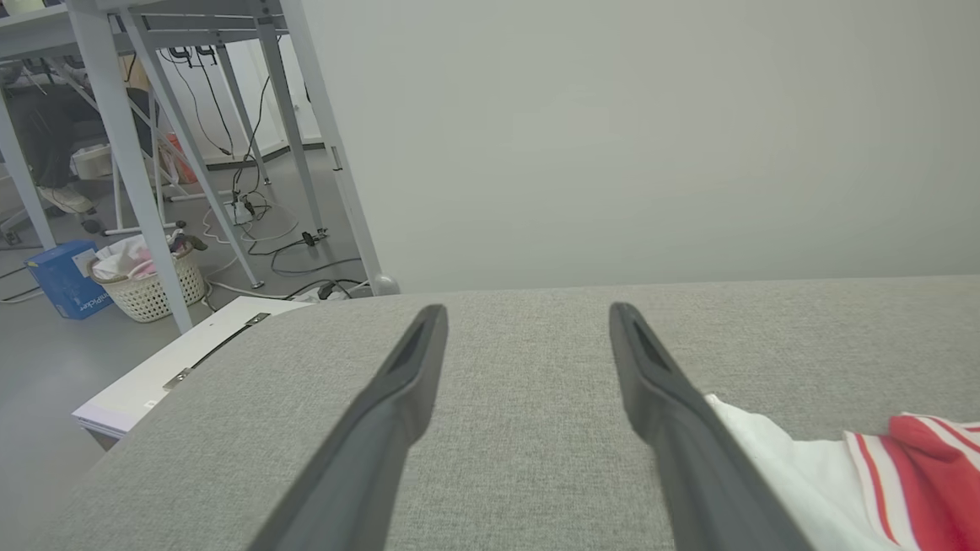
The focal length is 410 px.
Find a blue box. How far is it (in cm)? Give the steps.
Position in the image: (78, 297)
Endpoints: (56, 247), (90, 314)
Size in the image = sqrt((90 - 56)^2 + (314 - 247)^2) = 75 px
Actual size: about 21.3 cm
Distance from the camera = focal length * actual size / size in the image = 410 * 21.3 / 75 = 116.4 cm
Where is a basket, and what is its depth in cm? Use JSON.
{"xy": [138, 296], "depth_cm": 106.1}
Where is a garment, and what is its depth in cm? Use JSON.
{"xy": [918, 502], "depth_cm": 17.1}
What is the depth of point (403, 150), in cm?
55.4
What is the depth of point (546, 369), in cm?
27.8
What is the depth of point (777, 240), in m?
0.54
